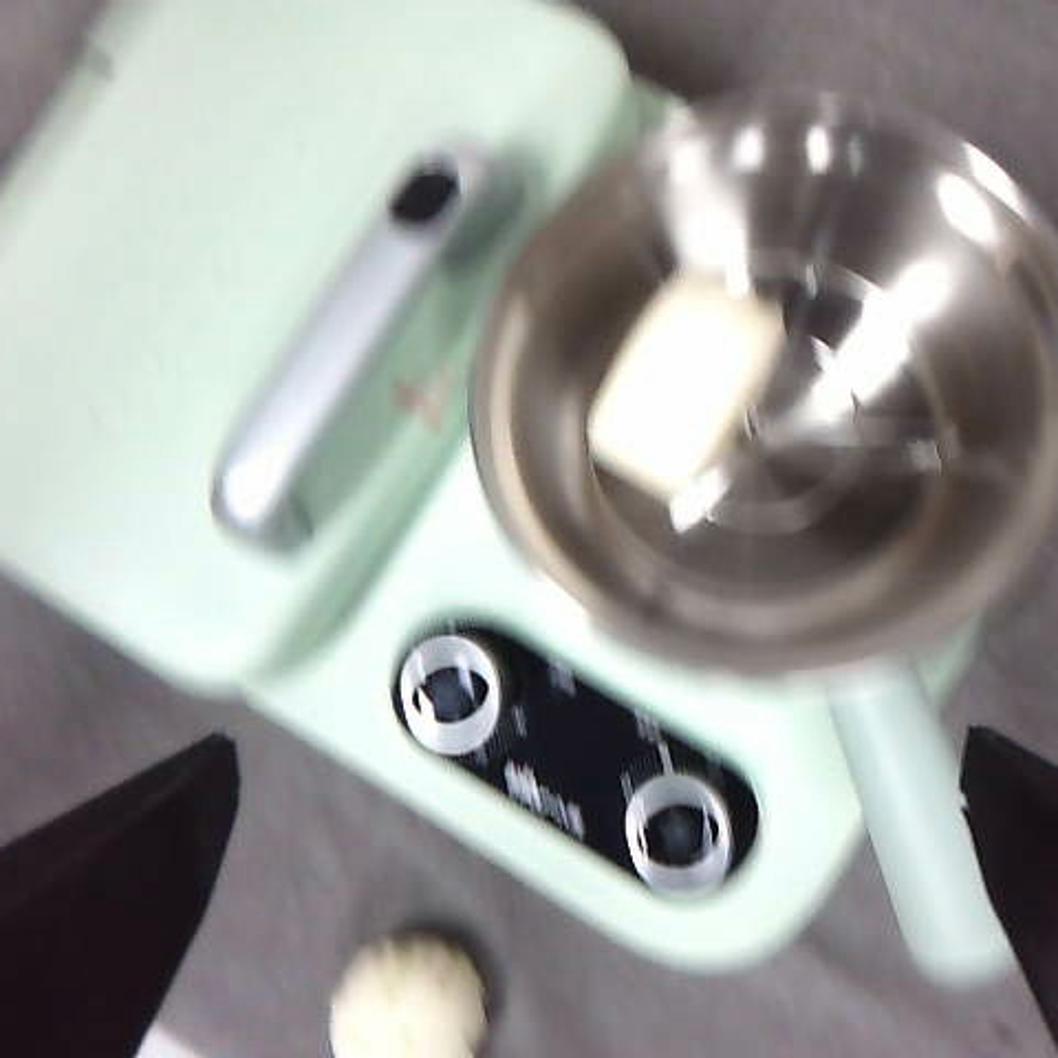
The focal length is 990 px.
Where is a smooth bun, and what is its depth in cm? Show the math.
Location: (411, 1006)
Edges: (333, 997), (483, 997)
Size in the image = 483 - 333 = 150 px
Real size ~ 5.5 cm
Distance from the camera = focal length * real size / size in the image = 990 * 5.5 / 150 = 36.3 cm
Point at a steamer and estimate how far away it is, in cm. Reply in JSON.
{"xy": [536, 472], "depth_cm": 25.8}
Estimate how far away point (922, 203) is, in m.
0.25
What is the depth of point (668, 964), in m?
0.38
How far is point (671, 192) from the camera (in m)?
0.26
